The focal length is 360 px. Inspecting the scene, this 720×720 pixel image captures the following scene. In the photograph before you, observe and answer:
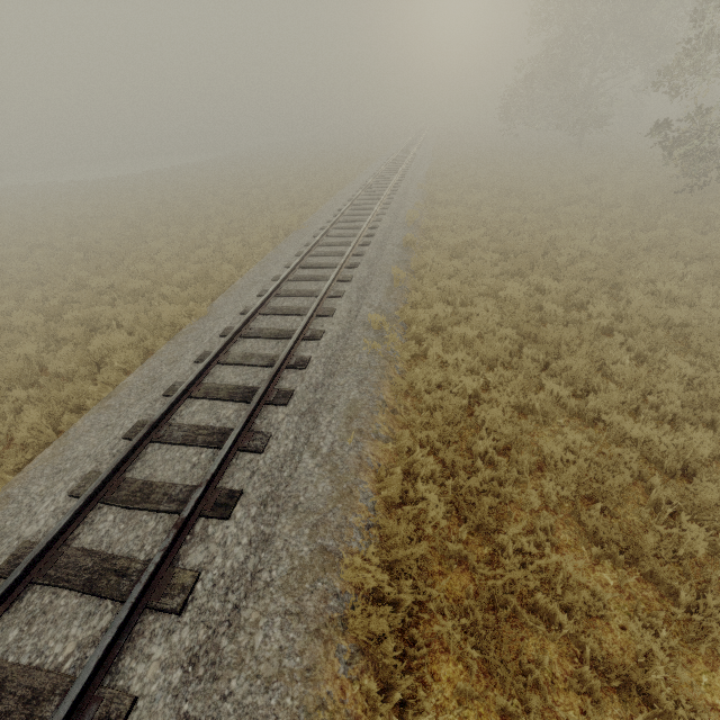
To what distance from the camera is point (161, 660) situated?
3.50 m

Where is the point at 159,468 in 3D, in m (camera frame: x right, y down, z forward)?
(-3.04, 1.64, 5.45)

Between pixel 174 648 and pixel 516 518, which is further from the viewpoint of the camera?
pixel 516 518

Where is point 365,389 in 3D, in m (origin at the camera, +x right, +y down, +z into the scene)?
(0.10, 0.57, 6.86)

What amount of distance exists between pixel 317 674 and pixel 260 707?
1.82ft

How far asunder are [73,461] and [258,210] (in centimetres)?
1753

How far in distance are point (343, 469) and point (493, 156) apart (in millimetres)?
34874

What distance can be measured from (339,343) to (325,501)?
3885 mm

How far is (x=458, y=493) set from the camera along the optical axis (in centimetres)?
544

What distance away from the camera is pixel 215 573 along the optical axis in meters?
4.14

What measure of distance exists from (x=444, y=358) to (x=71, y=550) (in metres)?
6.76

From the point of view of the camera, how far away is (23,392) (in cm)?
768

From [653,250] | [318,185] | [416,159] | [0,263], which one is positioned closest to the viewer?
[653,250]

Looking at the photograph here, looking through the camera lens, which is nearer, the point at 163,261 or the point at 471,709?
the point at 471,709

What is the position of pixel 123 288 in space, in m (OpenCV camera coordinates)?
(-7.93, -2.39, 12.06)

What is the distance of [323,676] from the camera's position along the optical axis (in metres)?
3.53

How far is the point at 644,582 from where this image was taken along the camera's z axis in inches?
172

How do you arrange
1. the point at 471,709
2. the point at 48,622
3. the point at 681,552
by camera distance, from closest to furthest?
the point at 471,709 → the point at 48,622 → the point at 681,552

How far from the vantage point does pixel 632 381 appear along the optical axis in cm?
671

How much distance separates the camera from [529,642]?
3.97 m

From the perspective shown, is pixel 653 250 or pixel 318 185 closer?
pixel 653 250

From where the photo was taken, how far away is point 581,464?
530cm

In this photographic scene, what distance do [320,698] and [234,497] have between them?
7.80 feet
